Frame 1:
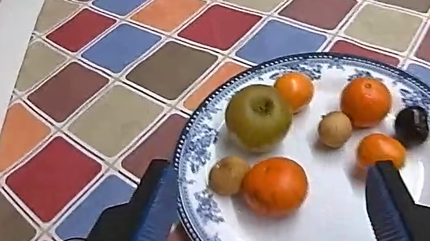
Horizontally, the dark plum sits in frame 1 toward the right.
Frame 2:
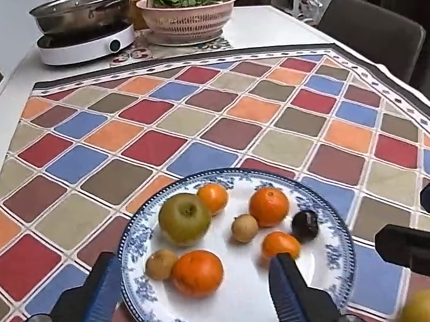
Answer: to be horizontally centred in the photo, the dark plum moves left.
